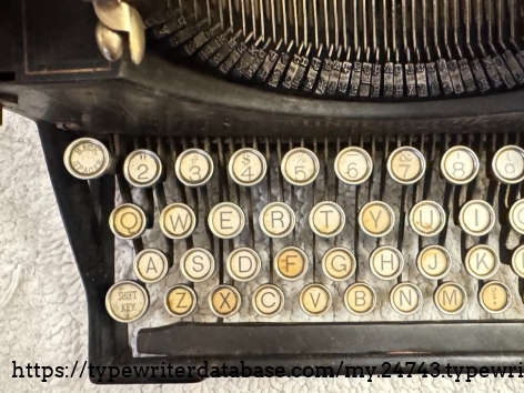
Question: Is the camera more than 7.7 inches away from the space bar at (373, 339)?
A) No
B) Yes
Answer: B

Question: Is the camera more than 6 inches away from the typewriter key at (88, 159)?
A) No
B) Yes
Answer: B

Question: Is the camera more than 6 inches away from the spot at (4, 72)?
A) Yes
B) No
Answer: A

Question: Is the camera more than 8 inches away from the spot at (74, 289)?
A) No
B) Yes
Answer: B

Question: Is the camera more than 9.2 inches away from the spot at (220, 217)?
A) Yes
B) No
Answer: A

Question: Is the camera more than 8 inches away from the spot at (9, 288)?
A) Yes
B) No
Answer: A

